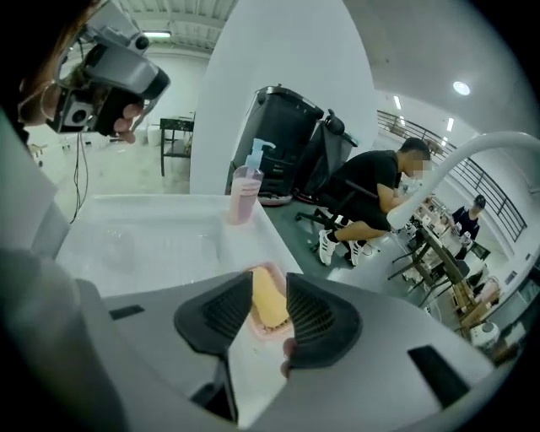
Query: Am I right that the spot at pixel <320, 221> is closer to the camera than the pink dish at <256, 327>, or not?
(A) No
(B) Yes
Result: A
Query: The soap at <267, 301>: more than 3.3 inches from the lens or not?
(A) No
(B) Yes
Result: B
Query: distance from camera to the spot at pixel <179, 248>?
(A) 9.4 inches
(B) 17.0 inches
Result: A
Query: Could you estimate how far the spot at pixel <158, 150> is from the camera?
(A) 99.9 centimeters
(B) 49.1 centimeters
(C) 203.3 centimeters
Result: C
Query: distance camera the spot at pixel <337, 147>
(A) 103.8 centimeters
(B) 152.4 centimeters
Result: A
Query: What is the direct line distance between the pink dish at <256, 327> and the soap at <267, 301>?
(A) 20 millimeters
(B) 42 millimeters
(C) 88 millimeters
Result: B
